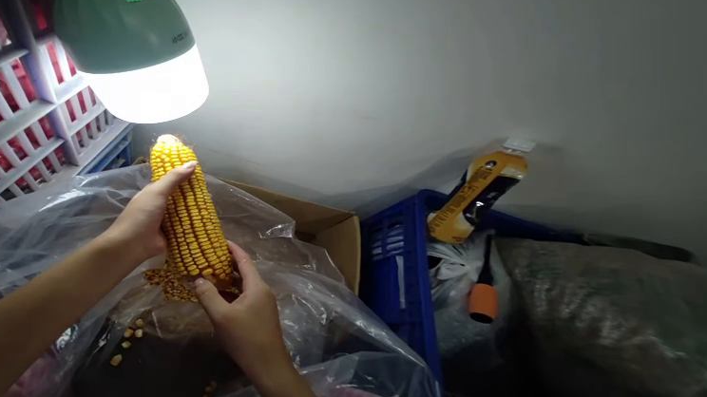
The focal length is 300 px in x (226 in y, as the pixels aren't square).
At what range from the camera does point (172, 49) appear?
0.181 meters

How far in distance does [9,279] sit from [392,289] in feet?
1.663

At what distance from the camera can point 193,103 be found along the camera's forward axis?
0.237m

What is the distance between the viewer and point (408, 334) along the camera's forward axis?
0.461 m

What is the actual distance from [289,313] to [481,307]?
261mm

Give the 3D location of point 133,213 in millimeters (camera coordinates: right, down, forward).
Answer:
(-171, 17, 199)

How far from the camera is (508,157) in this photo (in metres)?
0.522

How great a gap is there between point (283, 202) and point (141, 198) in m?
0.367

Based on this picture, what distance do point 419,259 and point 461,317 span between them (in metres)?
0.118

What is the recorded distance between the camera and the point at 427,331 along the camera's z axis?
0.437 metres

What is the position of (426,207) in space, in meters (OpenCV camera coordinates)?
(0.117, 0.020, 0.607)

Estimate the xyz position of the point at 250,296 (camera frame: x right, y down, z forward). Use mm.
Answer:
(-81, 107, 234)

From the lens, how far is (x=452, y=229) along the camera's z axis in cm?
55.3

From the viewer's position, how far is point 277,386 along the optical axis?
0.209m

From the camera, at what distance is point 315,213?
0.617 m

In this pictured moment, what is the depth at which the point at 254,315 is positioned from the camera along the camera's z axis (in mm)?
224
